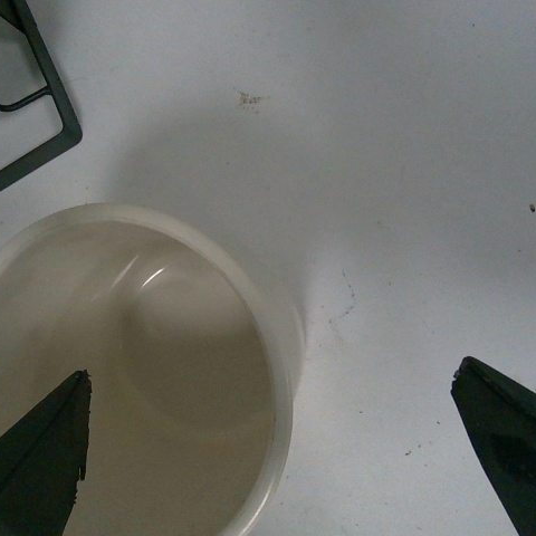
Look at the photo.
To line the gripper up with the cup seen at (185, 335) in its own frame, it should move 22 millimeters left and 50 millimeters down.
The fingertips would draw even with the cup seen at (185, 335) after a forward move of 77 millimeters.
